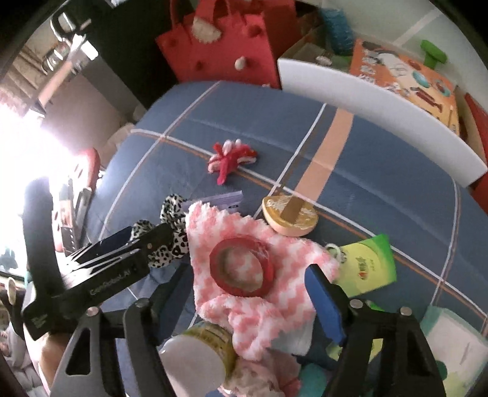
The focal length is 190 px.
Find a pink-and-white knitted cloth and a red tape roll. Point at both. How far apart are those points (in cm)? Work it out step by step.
Pink-and-white knitted cloth: pixel (255, 321), depth ≈ 13.2 cm
Red tape roll: pixel (256, 247), depth ≈ 14.9 cm
Offset in the image plane ≈ 5.8 cm
Depth offset = 14.9 − 13.2 = 1.7 cm
Distance = √(offset in the image plane² + depth offset²) = √(5.8² + 1.7²) = 6.0 cm
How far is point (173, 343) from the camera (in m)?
0.108
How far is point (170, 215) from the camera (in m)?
0.193
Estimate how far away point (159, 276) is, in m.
0.204
